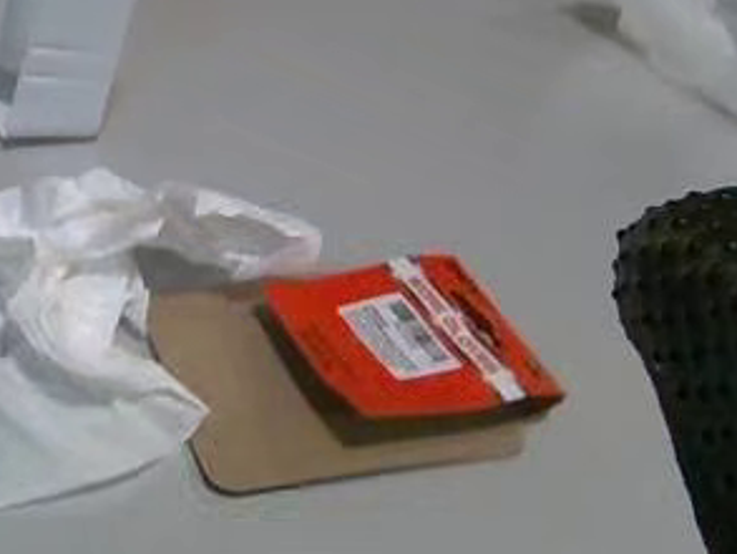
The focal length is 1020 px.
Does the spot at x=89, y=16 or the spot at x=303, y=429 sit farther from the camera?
spot at x=89, y=16
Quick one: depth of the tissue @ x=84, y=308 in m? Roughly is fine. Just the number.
0.22
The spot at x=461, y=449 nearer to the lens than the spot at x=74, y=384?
Nope.
